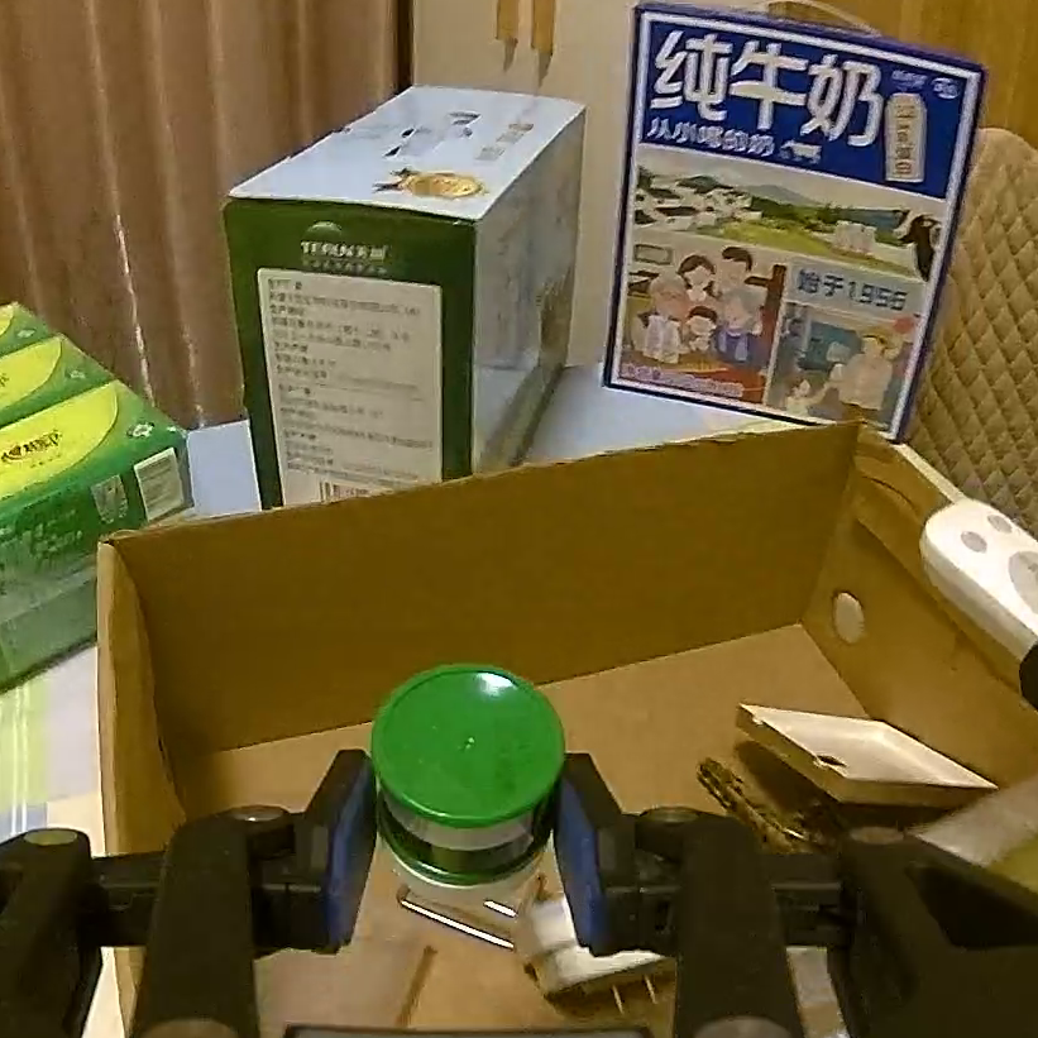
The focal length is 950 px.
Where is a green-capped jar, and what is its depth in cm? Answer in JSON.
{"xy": [468, 746], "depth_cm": 13.9}
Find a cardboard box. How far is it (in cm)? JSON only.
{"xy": [405, 262], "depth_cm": 41.0}
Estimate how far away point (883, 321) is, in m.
0.58
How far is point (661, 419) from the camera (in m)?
0.65
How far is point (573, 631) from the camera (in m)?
0.43
